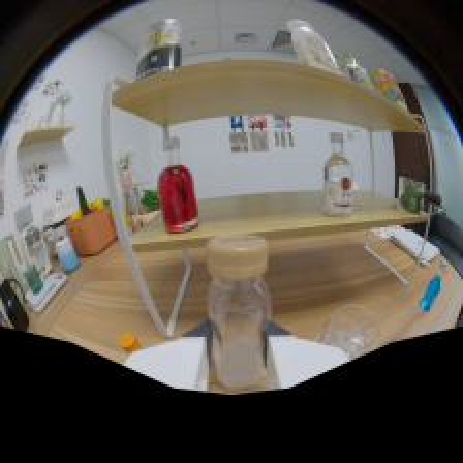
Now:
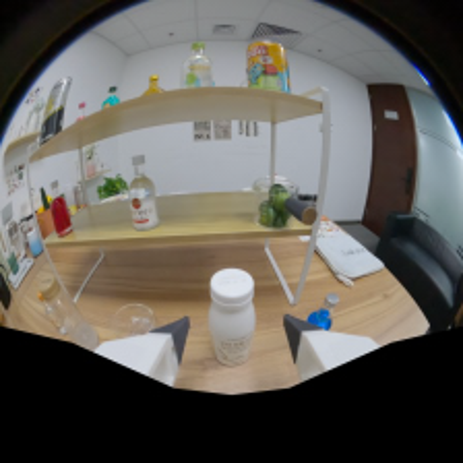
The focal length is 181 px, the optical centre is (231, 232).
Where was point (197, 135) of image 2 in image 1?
[234, 147]
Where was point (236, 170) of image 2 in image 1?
[276, 181]
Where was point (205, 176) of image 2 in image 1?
[245, 189]
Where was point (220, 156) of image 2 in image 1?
[259, 167]
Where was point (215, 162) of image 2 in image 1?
[255, 174]
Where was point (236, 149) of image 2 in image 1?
[274, 160]
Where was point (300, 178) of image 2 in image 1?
hidden
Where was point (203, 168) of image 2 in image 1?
[243, 180]
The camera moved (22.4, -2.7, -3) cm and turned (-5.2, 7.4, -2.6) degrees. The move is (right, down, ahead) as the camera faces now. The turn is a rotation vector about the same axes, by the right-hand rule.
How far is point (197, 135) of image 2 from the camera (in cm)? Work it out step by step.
In image 1: (234, 147)
Lens distortion: too large to triangulate
Depth by eye ≈ 173.0 cm
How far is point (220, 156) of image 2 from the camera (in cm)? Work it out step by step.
In image 1: (259, 167)
Lens distortion: too large to triangulate
Depth by eye ≈ 187.8 cm
